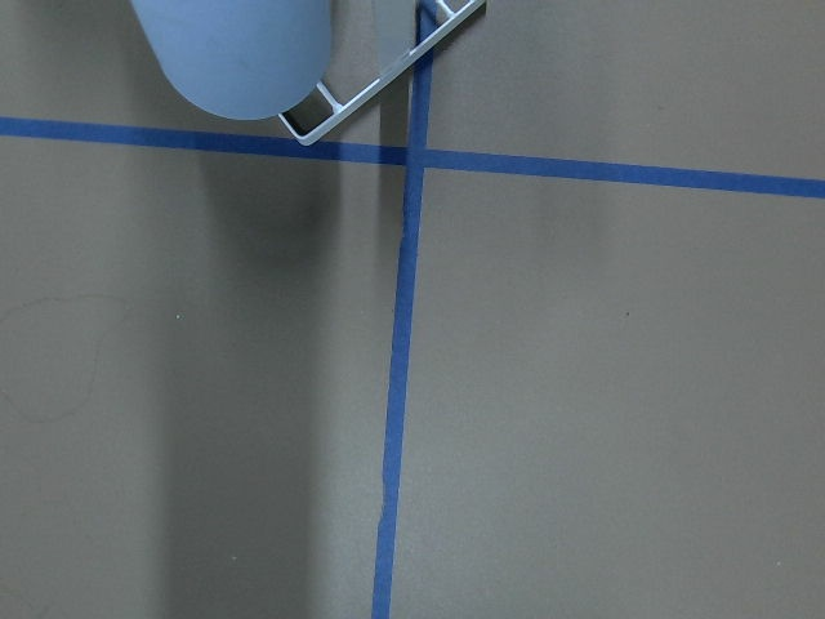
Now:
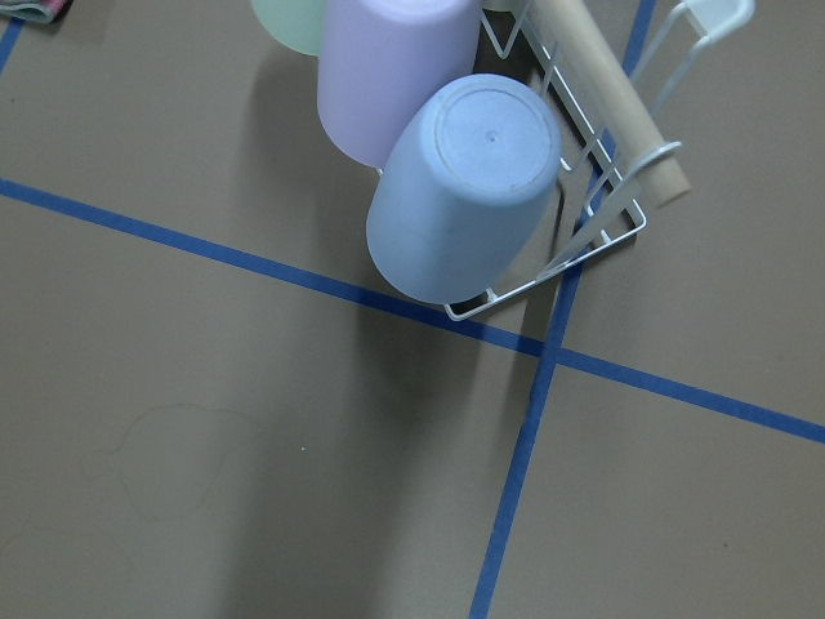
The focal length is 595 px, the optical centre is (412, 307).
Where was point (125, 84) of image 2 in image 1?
out of view
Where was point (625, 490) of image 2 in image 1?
[519, 282]
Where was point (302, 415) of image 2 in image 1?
[168, 283]
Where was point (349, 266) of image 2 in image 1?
[174, 110]
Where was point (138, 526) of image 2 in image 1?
[32, 431]
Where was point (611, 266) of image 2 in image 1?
[465, 46]
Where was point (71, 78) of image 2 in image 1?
out of view
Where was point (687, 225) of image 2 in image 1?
out of view
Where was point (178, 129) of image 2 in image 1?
out of view
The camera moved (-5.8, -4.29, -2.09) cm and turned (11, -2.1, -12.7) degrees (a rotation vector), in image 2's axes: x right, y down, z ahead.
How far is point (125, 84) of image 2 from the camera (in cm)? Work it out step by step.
In image 1: out of view, so can't triangulate
Depth ≈ 38.9 cm
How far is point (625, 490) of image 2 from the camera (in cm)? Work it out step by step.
In image 1: (519, 282)
Lens distortion: small
Corrected for the turn = (519, 282) rotated by (-11, 2.1, 12.7) degrees = (533, 424)
Disparity in x = 533 - 625 = -92 px
Pixels from centre = 533 - 412 = 121 px
Depth = (focal length × move right - pixels from centre × move ahead) / disparity = (595 × (-5.8) - 121 × (-2.09)) / (-92) = (-3451 - (-252.89)) / (-92) = -3198.11 / (-92) = 34.8 cm
